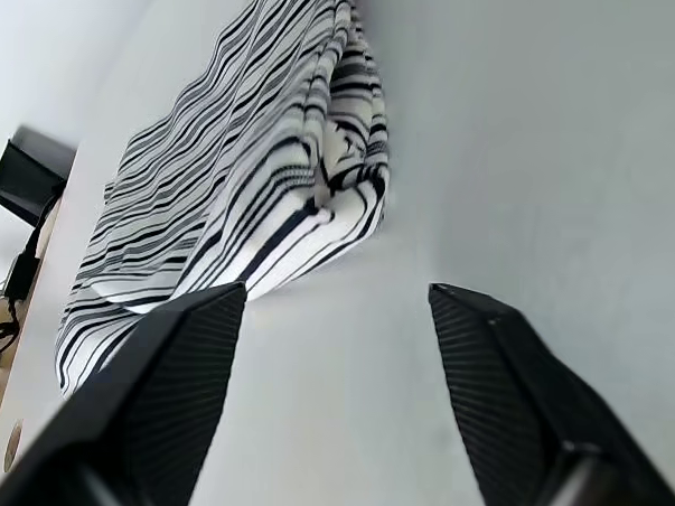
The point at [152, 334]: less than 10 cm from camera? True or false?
true
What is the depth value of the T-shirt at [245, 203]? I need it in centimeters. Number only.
13.3
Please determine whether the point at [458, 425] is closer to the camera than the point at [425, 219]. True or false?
true
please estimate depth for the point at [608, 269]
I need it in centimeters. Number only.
8.7
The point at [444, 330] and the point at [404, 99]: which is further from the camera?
point at [404, 99]
